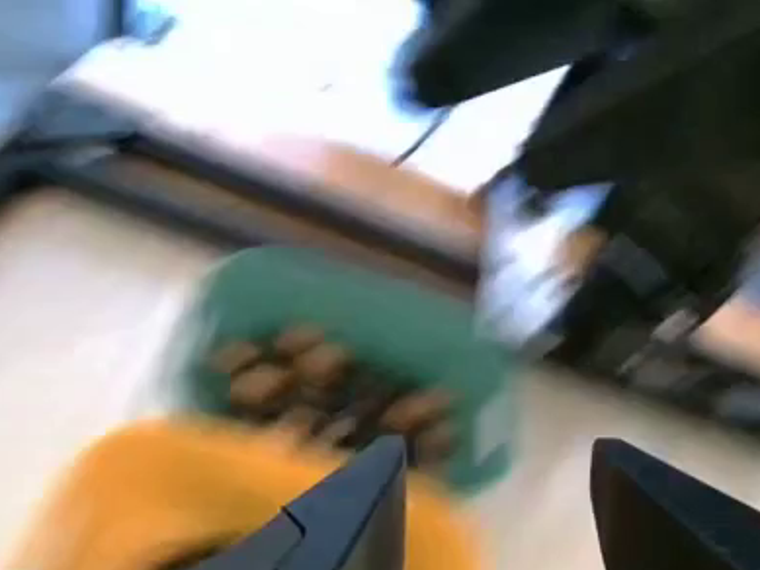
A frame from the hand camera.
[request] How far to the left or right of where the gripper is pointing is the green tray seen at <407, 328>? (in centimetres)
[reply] Should be 1.9 centimetres to the left.
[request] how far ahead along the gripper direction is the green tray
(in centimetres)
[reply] Close to 21.2 centimetres.
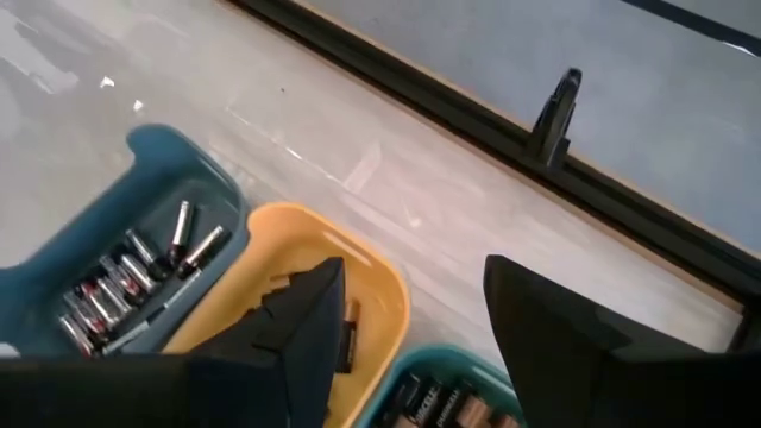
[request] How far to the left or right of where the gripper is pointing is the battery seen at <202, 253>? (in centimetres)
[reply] Should be 12.7 centimetres to the left.
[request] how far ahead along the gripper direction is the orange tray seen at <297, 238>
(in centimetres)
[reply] Close to 12.4 centimetres.
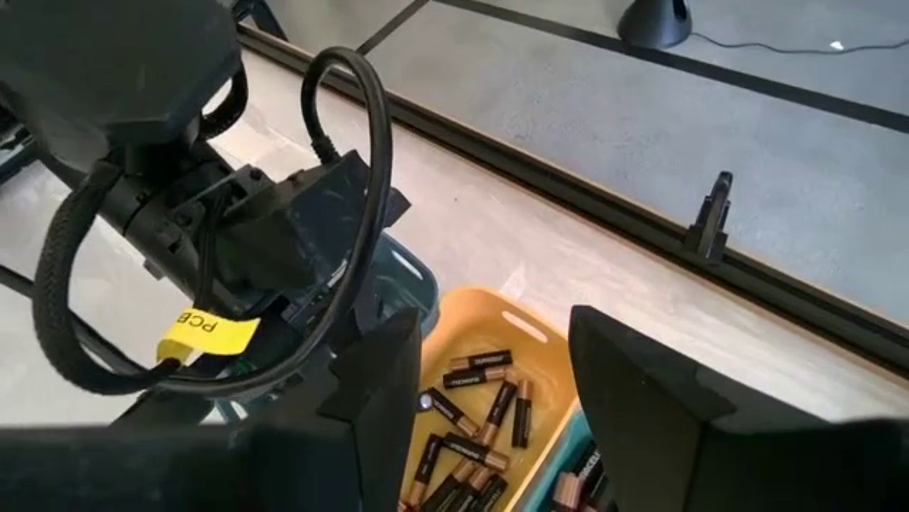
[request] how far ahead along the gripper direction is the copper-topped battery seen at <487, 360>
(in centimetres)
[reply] Close to 17.5 centimetres.
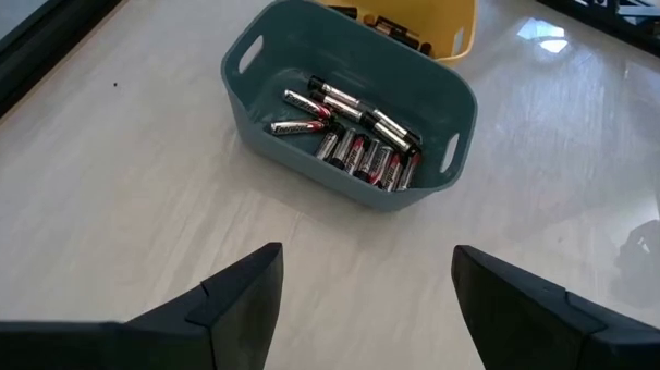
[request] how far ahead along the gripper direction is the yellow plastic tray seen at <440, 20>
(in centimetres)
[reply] Close to 25.2 centimetres.
